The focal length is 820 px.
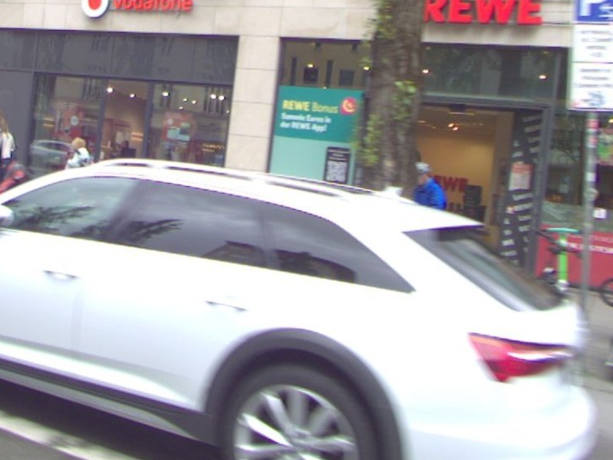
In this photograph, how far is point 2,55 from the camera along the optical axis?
741 inches

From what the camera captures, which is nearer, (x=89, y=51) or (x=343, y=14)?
(x=343, y=14)

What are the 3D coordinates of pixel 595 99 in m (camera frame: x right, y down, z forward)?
(2.57, -1.17, 8.31)

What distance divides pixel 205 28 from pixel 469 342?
566 inches

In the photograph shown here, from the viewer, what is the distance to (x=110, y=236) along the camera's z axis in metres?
4.27

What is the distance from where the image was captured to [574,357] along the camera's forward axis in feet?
13.0

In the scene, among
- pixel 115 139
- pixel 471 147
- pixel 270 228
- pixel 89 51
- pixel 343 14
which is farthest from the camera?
pixel 471 147

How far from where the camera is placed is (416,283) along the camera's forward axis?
12.5 ft

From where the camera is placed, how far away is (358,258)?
3991 mm

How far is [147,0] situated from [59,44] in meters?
2.50

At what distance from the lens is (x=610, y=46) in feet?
27.1

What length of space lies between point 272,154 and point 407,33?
25.8 feet

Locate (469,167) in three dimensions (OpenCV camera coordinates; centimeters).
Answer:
(508, -202, 2868)

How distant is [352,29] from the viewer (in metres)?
16.3

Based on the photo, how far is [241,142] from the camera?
55.6 feet

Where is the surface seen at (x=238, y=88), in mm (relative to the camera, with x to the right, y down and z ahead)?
(-1396, -2795, 16927)

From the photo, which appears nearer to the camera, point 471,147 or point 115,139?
point 115,139

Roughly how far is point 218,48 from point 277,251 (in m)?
13.8

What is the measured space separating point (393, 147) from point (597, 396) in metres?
3.09

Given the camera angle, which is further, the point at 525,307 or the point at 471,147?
the point at 471,147

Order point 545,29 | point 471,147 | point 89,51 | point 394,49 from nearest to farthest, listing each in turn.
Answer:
point 394,49
point 545,29
point 89,51
point 471,147

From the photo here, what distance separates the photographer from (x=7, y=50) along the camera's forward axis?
1882 centimetres

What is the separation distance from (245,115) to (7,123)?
484cm
